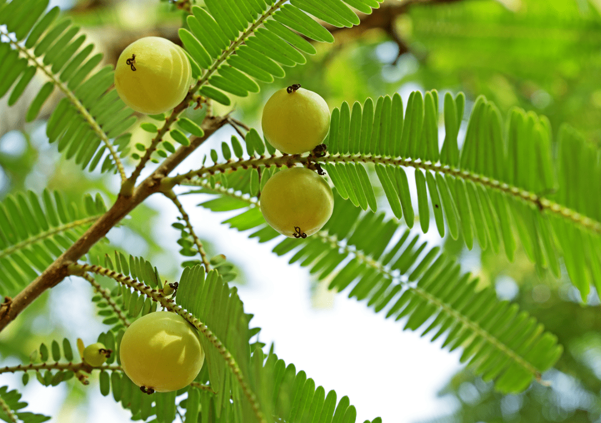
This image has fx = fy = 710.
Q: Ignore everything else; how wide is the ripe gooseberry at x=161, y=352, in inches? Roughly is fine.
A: 1 inch
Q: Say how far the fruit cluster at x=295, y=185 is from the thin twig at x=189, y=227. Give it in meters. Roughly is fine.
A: 0.05 meters
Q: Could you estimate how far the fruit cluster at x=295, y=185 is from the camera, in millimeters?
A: 210 millimeters
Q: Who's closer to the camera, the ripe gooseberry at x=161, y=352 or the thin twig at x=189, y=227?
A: The ripe gooseberry
